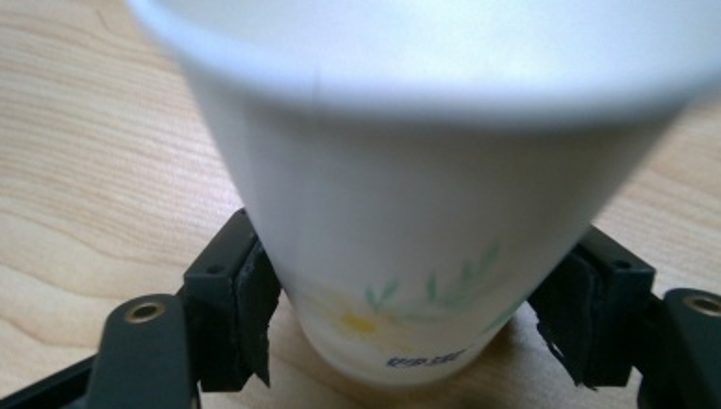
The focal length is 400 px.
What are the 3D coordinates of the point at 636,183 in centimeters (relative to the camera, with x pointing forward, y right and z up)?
(12.8, 8.9, 0.7)

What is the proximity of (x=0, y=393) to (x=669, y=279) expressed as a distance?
181 millimetres

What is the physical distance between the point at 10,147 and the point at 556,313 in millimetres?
185

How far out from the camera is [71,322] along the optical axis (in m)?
0.113

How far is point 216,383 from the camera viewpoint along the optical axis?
0.072 metres

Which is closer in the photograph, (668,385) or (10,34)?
(668,385)

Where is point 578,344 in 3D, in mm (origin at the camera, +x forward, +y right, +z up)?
(73, 40, -26)

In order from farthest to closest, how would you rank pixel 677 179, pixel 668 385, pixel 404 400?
1. pixel 677 179
2. pixel 404 400
3. pixel 668 385

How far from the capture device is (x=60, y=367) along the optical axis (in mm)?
107

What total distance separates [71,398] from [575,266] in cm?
8.6

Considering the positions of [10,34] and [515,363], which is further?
[10,34]

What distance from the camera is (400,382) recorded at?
82 mm

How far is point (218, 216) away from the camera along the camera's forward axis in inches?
5.04

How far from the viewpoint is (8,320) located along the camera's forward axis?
0.374 ft

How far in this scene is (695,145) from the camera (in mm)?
133

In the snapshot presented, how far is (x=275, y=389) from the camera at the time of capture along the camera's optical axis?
0.101 m

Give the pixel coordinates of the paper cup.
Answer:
(437, 160)

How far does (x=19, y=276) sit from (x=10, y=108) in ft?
0.257
